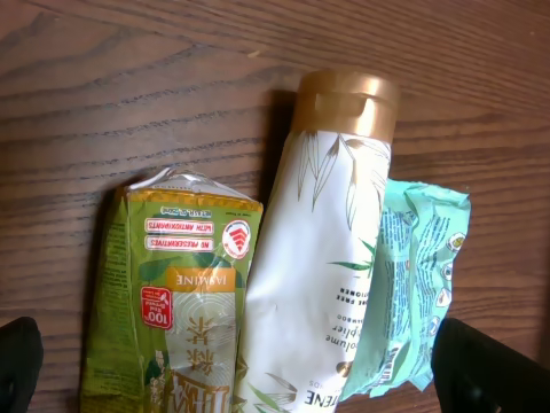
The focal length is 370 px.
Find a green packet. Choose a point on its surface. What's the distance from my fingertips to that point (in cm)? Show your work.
Where the fingertips would meet: pixel (227, 339), depth ≈ 9.5 cm
Green packet: pixel (181, 219), depth ≈ 13.3 cm
Forward = object depth − fingertip depth = 13.3 − 9.5 = 3.8 cm
Right of the fingertips ≈ -1.7 cm
Down from the fingertips ≈ -2.9 cm
Straight-line distance = √(forward² + right² + down²) = √(3.8² + (-1.7)² + (-2.9)²) = 5.1 cm
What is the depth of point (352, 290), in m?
0.158
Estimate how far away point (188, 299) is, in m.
0.132
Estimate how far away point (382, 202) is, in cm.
16.5
